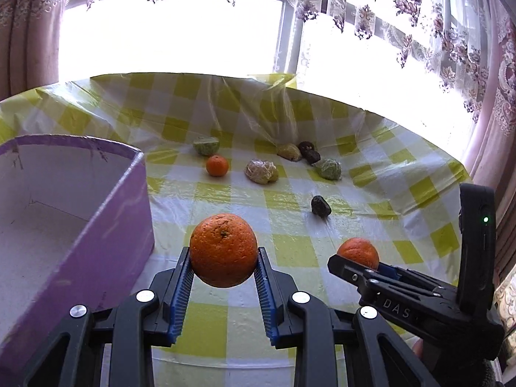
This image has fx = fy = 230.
The tabletop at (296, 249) is how far from the camera? Around 28.5 cm
How wide is the orange from the gripper's point of view? Around 3.3 cm
Need depth of the open purple box from the camera. Around 21.6 cm
